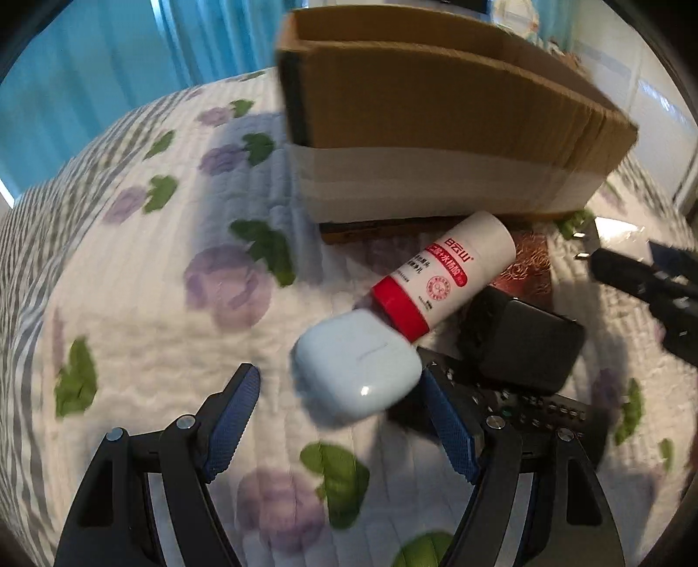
**Question:** what depth is pixel x=476, y=383 at
Answer in a sentence.
**Answer:** The depth at pixel x=476, y=383 is 118mm.

**Question:** Checking: how far is the black case seen at x=521, y=340 from pixel x=152, y=443? Answer in a sentence.
**Answer:** In the real scene, the black case seen at x=521, y=340 and pixel x=152, y=443 are separated by 155mm, point to point.

**Question:** Less than 200mm between the lens and the box seen at x=436, y=131?
**Answer:** Yes.

**Question:** depth of pixel x=395, y=241
Answer in a sentence.
**Answer:** Along the camera's viewing axis, pixel x=395, y=241 is 158mm out.

**Question:** What distance is the black remote seen at x=537, y=415 from the camera at? Answer in a sentence.
**Answer:** From the viewpoint of this photo, the black remote seen at x=537, y=415 is 104mm away.

**Question:** How much distance lies between the red cap seen at x=401, y=309 and the box seen at x=436, y=131, point to point? Answer in a sentence.
**Answer:** As the crow flies, the red cap seen at x=401, y=309 to the box seen at x=436, y=131 is 78mm.

**Question:** Compared with the black case seen at x=521, y=340, is pixel x=334, y=99 farther from the camera?
**Answer:** No.

